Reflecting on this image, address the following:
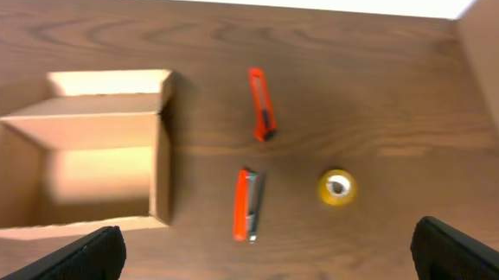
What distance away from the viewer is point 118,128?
39.7cm

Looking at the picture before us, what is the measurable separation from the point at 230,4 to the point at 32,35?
379 mm

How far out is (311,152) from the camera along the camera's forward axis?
1.580 ft

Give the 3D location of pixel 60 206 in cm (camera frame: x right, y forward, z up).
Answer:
(-27.2, 40.7, -9.7)

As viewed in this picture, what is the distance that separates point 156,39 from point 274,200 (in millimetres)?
380

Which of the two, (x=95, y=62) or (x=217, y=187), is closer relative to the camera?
(x=217, y=187)

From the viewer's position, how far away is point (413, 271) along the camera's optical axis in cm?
8.0

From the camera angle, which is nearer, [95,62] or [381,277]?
[381,277]

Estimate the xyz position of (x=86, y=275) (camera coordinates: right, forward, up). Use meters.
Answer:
(-0.039, 0.067, -0.032)

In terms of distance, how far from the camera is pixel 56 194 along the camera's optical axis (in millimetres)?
413

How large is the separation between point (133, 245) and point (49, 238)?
400 mm

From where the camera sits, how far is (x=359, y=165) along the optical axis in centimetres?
48.0

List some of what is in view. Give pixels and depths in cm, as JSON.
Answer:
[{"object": "yellow tape roll", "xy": [336, 187], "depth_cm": 45.8}]

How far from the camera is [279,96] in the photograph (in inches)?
20.58

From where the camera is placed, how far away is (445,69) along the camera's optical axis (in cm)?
59.3

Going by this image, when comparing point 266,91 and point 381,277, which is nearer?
point 381,277

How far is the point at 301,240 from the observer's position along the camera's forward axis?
42.0 cm

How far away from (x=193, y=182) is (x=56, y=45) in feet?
1.209
